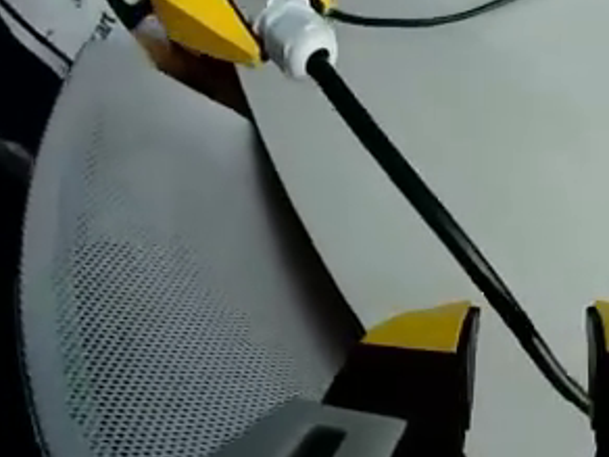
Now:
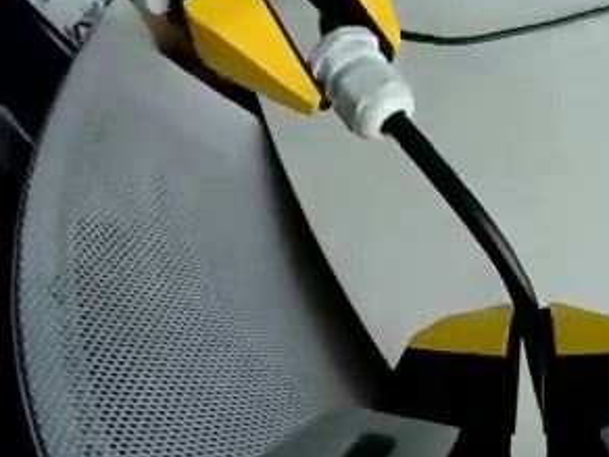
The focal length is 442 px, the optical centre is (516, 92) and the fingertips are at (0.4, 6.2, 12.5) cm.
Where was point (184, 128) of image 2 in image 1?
[178, 132]
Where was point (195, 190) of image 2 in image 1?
[188, 188]
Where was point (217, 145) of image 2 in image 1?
[210, 145]
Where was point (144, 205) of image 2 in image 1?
[140, 203]
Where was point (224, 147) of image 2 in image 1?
[216, 147]
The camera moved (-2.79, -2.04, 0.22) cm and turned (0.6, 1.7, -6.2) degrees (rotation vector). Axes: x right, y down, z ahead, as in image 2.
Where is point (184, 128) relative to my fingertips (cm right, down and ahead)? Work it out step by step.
Match in image 1: (178, 132)
Lens distortion: too large to triangulate
Depth by eye: about 24.2 cm
Right of the camera: about -23.0 cm
Down from the camera: about 2.5 cm
From the fingertips = (right, down, depth) - fingertips = (-23.0, 2.5, 24.2) - (0.4, 6.2, 12.5) = (-23.4, -3.7, 11.7) cm
Would the fingertips close on that exact spot? no
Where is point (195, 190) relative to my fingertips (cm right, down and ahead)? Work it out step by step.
Match in image 1: (188, 188)
Lens distortion: too large to triangulate
Depth by eye: about 22.1 cm
Right of the camera: about -20.4 cm
Down from the camera: about 6.2 cm
From the fingertips = (right, down, depth) - fingertips = (-20.4, 6.2, 22.1) - (0.4, 6.2, 12.5) = (-20.8, 0.0, 9.6) cm
Would the fingertips close on that exact spot? no
